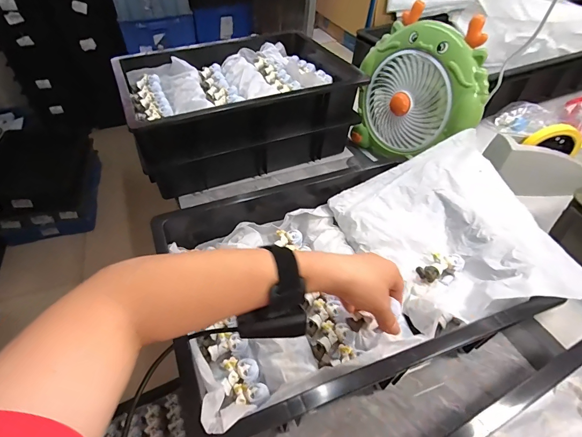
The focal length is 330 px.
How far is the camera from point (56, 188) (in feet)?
6.10

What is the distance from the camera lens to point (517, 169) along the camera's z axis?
65.2 centimetres

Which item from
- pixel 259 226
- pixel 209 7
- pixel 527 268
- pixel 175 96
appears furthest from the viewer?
pixel 209 7

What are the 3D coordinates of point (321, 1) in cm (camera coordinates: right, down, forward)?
(10.4, -78.0, 120.5)

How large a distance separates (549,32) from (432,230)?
0.70 meters

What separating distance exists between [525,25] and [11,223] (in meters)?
2.68

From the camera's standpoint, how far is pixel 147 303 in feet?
0.75

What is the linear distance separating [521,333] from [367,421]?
0.848ft

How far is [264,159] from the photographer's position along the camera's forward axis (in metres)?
0.65

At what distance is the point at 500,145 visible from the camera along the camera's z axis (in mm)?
656

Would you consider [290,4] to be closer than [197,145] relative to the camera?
No

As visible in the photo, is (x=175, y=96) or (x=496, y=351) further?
(x=175, y=96)

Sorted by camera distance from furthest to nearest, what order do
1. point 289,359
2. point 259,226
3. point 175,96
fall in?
1. point 175,96
2. point 259,226
3. point 289,359

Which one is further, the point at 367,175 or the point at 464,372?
the point at 367,175

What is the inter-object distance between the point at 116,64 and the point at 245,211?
1.442 ft

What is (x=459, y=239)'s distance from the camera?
0.51 m

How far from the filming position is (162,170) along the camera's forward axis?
561mm

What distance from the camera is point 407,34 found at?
1.974ft

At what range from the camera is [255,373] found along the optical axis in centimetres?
38.9

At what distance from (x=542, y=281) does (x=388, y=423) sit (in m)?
0.25

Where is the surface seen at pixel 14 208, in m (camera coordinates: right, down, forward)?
(-1.783, -0.064, 1.937)

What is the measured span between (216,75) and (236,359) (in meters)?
0.58

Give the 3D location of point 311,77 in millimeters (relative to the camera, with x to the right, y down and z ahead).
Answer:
(39, -289, 684)
